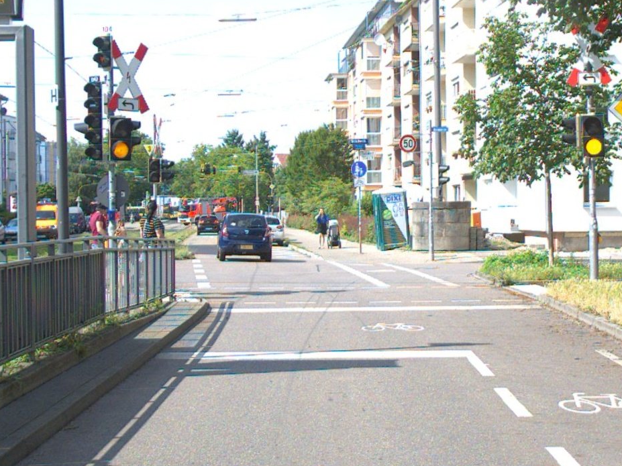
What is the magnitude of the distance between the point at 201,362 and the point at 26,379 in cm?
316

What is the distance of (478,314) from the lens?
15.7 m

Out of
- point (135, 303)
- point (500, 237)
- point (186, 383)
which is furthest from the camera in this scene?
point (500, 237)

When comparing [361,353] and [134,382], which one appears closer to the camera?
[134,382]

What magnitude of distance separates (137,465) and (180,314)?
8.51m

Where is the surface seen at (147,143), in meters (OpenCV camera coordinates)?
(-5.42, -2.84, 36.27)

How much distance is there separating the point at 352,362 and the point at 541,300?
24.9 feet

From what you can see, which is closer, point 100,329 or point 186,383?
point 186,383

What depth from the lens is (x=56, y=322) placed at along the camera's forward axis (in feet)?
32.2

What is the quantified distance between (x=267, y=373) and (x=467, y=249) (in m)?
30.2

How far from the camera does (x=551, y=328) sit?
44.8 ft

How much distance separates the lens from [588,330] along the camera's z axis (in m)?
13.5

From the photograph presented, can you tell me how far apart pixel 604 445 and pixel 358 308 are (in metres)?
9.88

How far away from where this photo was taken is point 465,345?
39.8 ft

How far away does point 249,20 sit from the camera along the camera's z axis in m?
39.7

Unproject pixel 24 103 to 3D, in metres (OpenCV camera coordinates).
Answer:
(-2.53, -1.09, 9.70)

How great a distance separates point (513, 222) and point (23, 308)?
4119 centimetres

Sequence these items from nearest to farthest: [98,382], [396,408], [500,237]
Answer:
[396,408]
[98,382]
[500,237]

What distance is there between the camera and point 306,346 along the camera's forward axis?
12153mm

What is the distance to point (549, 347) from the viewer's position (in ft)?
39.0

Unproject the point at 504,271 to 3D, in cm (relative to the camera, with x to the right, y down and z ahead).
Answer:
(398, 77, 2214)

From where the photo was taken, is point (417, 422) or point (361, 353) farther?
point (361, 353)

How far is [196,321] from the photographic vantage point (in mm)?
14947
